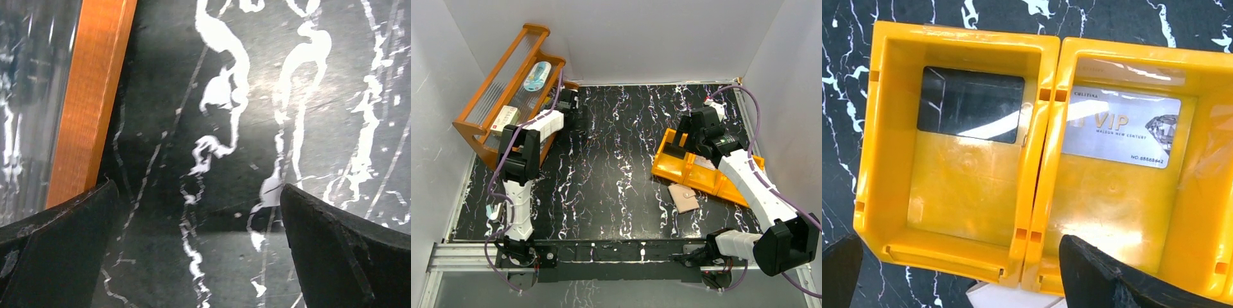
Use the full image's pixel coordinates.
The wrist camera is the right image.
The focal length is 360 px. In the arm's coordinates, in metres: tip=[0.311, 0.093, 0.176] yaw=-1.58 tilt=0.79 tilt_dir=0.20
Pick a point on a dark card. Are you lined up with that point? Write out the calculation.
Dark card: pixel (971, 104)
Spot straight below the gripper: (1003, 202)
Gap right in the picture ≈ -0.027 m
Gap up in the picture ≈ 0.083 m
Picture right, in the arm's axes = (cos(yaw), sin(yaw)) = (cos(-1.58), sin(-1.58)) = (-0.009, -1.000)
Picture up, in the arm's axes = (-sin(yaw), cos(yaw)) = (1.000, -0.009)
Move = gap right × picture right + gap up × picture up = -0.027 × (-0.009, -1.000) + 0.083 × (1.000, -0.009) = (0.083, 0.026) m
Goal = tip + move = (0.311, 0.093) + (0.083, 0.026) = (0.394, 0.119) m
Distance to move = √(0.083² + 0.026²) = 0.087 m
Lined up (within 0.02 m)? 0.087 ≥ 0.02, so no
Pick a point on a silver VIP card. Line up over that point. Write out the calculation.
Silver VIP card: pixel (1119, 125)
Spot straight below the gripper: (1003, 202)
Gap right in the picture ≈ 0.092 m
Gap up in the picture ≈ 0.063 m
Picture right, in the arm's axes = (cos(yaw), sin(yaw)) = (cos(-1.58), sin(-1.58)) = (-0.009, -1.000)
Picture up, in the arm's axes = (-sin(yaw), cos(yaw)) = (1.000, -0.009)
Move = gap right × picture right + gap up × picture up = 0.092 × (-0.009, -1.000) + 0.063 × (1.000, -0.009) = (0.062, -0.093) m
Goal = tip + move = (0.311, 0.093) + (0.062, -0.093) = (0.373, 0.000) m
Distance to move = √(0.062² + (-0.093)²) = 0.112 m
Lined up before the move (within 0.02 m)? 0.112 ≥ 0.02, so no
